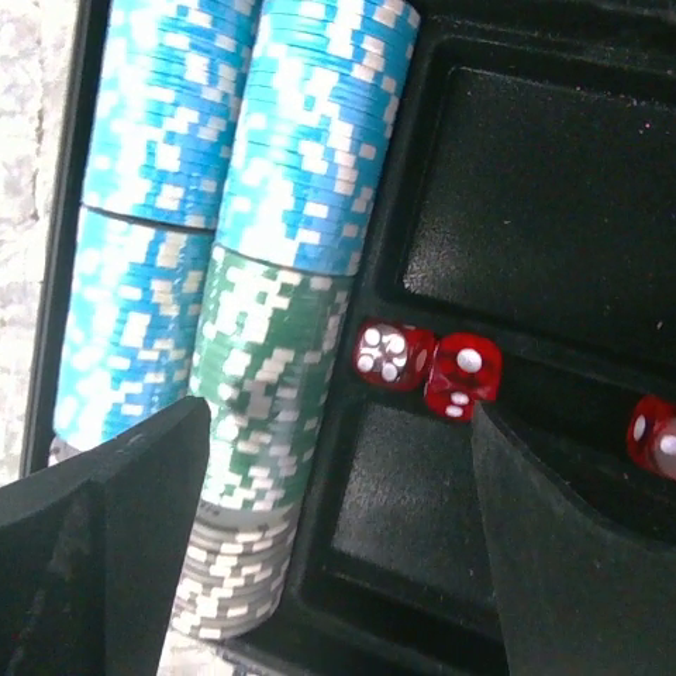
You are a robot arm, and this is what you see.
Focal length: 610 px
Question: With 4 cm more along my pointing direction, would I still be short of the red die at 466,362? (Y/N)
Answer: N.

Question: In this wrist-cam shot, is the red die at 466,362 on the left or the right side of the fingers? Tell me briefly.
Answer: Easy: right.

